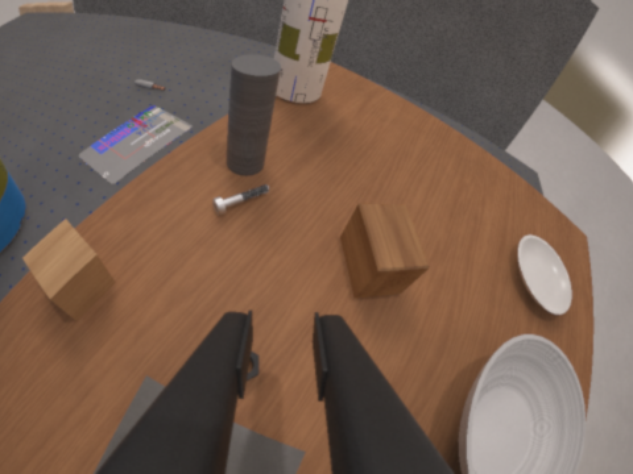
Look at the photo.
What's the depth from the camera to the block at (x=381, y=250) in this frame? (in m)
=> 0.165 metres.
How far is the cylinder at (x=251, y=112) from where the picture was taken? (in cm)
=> Roughly 17.6 centimetres from the viewpoint.
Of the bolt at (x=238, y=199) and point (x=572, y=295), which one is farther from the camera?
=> Point (x=572, y=295) is further away.
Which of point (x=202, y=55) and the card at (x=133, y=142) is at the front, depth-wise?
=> The closer one is the card at (x=133, y=142).
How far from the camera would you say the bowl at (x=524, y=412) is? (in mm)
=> Close to 166 millimetres.
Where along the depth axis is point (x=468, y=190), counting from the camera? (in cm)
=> I'd estimate 28.3 centimetres.
